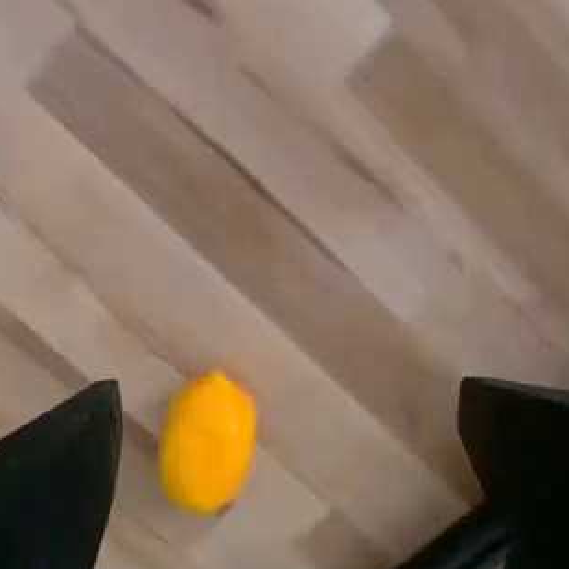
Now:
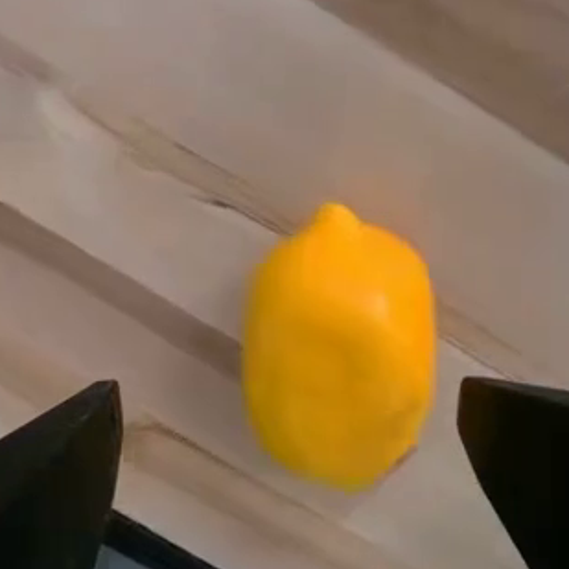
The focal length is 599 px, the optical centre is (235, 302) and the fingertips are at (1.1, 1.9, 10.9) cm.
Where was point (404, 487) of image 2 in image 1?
[226, 528]
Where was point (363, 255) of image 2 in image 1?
[230, 400]
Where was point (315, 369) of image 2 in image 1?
[200, 449]
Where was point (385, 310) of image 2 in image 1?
[236, 428]
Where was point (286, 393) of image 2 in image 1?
[183, 459]
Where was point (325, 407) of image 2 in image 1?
[200, 468]
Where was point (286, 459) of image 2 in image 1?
[175, 495]
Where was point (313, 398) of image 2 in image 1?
[197, 463]
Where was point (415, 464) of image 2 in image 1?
[232, 515]
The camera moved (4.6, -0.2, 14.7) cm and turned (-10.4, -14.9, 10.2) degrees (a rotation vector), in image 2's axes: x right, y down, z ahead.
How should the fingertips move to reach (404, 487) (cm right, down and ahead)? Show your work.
Same point in image 1: (226, 528)
Lens distortion: small
Corrected for the turn = (226, 528) rotated by (10.4, 14.9, -10.2) degrees = (412, 401)
Parallax in y = 401 - 487 = -86 px
Pixels from centre = 401 - 302 = 99 px
Depth = (focal length * move down - pixels from centre * move ahead) / parallax = (599 * (-0.2) - 99 * 14.7) / (-86) = (-119.8 - 1455.3) / (-86) = -1575.1 / (-86) = 18.3 cm
Right of the camera = (x - centre x) * depth / focal length = (404 - 235) * 18.3 / 599 = 5.2 cm
Down from the camera = (y - centre y) * depth / focal length = (487 - 302) * 18.3 / 599 = 5.7 cm
From the fingertips = (right, down, depth) - fingertips = (5.2, 5.7, 18.3) - (1.1, 1.9, 10.9) = (4.1, 3.8, 7.4) cm
Between the fingers? no
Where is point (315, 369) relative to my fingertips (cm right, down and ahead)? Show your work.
Same point in image 1: (200, 449)
Lens distortion: small
Corrected for the turn = (200, 449) rotated by (10.4, 14.9, -10.2) degrees = (373, 329)
Parallax in x = 373 - 315 = 58 px
Pixels from centre = 373 - 235 = 138 px
Depth = (focal length * move right - pixels from centre * move ahead) / parallax = (599 * 4.6 - 138 * 14.7) / 58 = (2755.4 - 2028.6) / 58 = 726.8 / 58 = 12.5 cm
Right of the camera = (x - centre x) * depth / focal length = (315 - 235) * 12.5 / 599 = 1.7 cm
Down from the camera = (y - centre y) * depth / focal length = (369 - 302) * 12.5 / 599 = 1.4 cm
From the fingertips = (right, down, depth) - fingertips = (1.7, 1.4, 12.5) - (1.1, 1.9, 10.9) = (0.6, -0.5, 1.6) cm
Between the fingers? no
